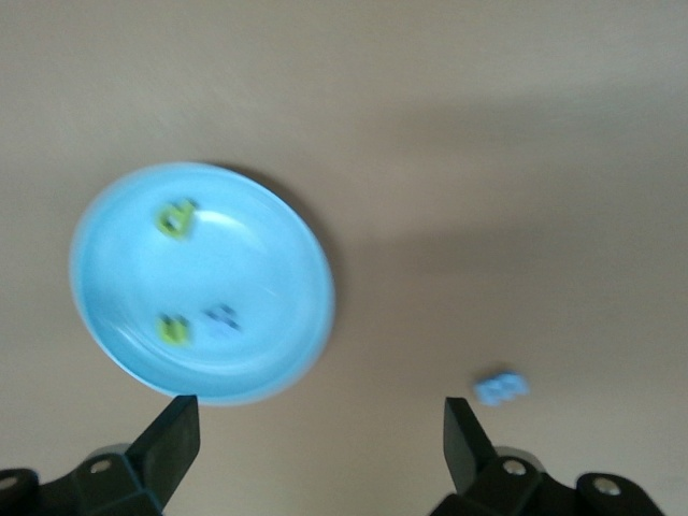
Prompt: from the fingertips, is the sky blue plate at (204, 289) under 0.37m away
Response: Yes

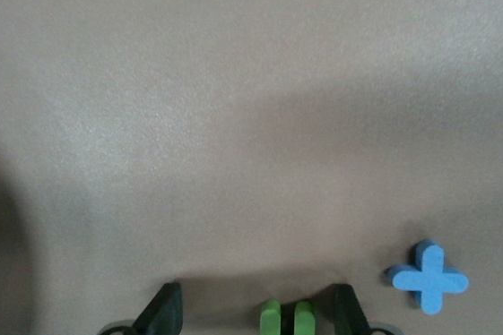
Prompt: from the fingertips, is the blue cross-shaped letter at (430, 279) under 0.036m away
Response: No

